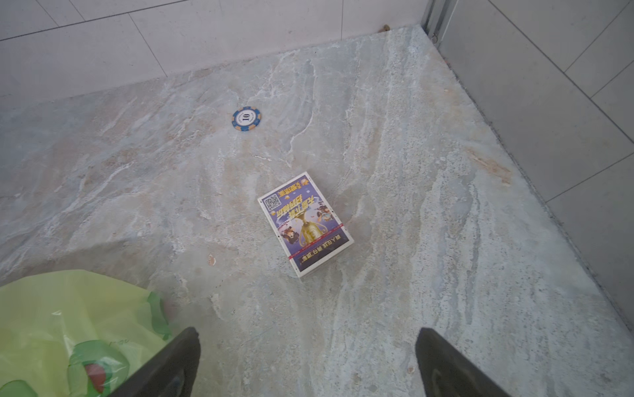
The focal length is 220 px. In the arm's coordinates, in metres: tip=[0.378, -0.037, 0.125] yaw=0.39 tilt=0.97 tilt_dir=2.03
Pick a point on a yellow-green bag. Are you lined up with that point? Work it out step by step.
Yellow-green bag: pixel (68, 309)
Going straight down, the gripper lands at: (320, 338)
Gap right in the picture ≈ -0.179 m
Gap up in the picture ≈ 0.015 m
Picture right, in the arm's axes = (cos(yaw), sin(yaw)) = (cos(0.39), sin(0.39)) = (0.925, 0.380)
Picture up, in the arm's axes = (-sin(yaw), cos(yaw)) = (-0.380, 0.925)
Move = gap right × picture right + gap up × picture up = -0.179 × (0.925, 0.380) + 0.015 × (-0.380, 0.925) = (-0.171, -0.054) m
Target = tip + move = (0.378, -0.037) + (-0.171, -0.054) = (0.207, -0.091) m
Distance to move = √((-0.171)² + (-0.054)²) = 0.179 m
Lined up (within 0.02 m)? 0.179 ≥ 0.02, so no
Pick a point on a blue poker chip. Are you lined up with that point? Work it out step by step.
Blue poker chip: pixel (246, 118)
Going straight down, the gripper lands at: (320, 338)
Gap right in the picture ≈ -0.098 m
Gap up in the picture ≈ 0.249 m
Picture right, in the arm's axes = (cos(yaw), sin(yaw)) = (cos(0.39), sin(0.39)) = (0.925, 0.380)
Picture up, in the arm's axes = (-sin(yaw), cos(yaw)) = (-0.380, 0.925)
Move = gap right × picture right + gap up × picture up = -0.098 × (0.925, 0.380) + 0.249 × (-0.380, 0.925) = (-0.185, 0.193) m
Target = tip + move = (0.378, -0.037) + (-0.185, 0.193) = (0.193, 0.156) m
Distance to move = √((-0.185)² + 0.193²) = 0.267 m
Lined up (within 0.02 m)? 0.267 ≥ 0.02, so no
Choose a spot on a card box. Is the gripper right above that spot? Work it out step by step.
Card box: pixel (305, 223)
Going straight down, the gripper lands at: (320, 338)
Gap right in the picture ≈ -0.012 m
Gap up in the picture ≈ 0.091 m
Picture right, in the arm's axes = (cos(yaw), sin(yaw)) = (cos(0.39), sin(0.39)) = (0.925, 0.380)
Picture up, in the arm's axes = (-sin(yaw), cos(yaw)) = (-0.380, 0.925)
Move = gap right × picture right + gap up × picture up = -0.012 × (0.925, 0.380) + 0.091 × (-0.380, 0.925) = (-0.046, 0.080) m
Target = tip + move = (0.378, -0.037) + (-0.046, 0.080) = (0.332, 0.043) m
Distance to move = √((-0.046)² + 0.080²) = 0.092 m
Lined up (within 0.02 m)? 0.092 ≥ 0.02, so no
